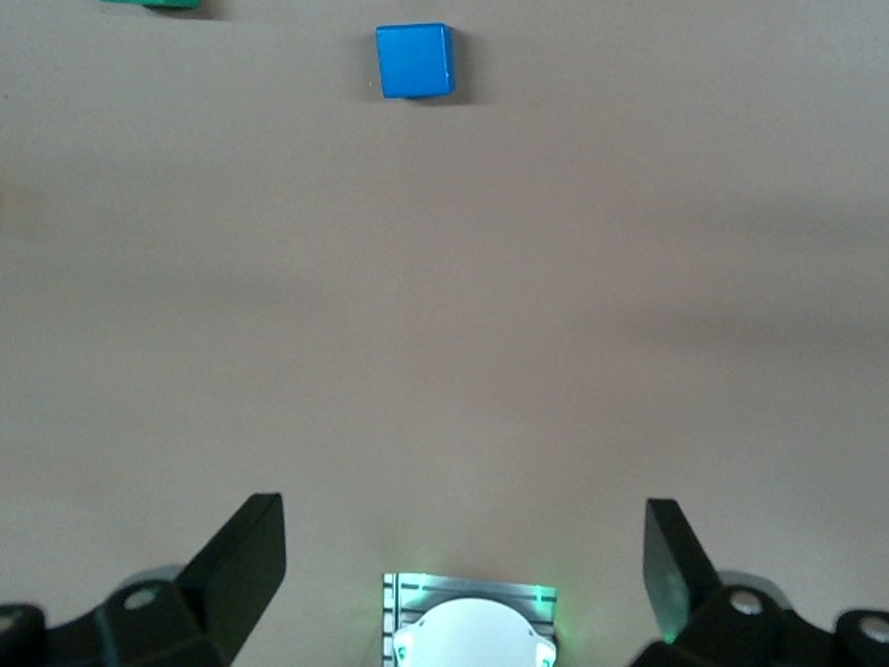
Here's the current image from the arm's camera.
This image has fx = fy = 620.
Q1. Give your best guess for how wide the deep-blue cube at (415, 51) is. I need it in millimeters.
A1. 53

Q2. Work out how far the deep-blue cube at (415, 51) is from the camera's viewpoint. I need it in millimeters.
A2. 444

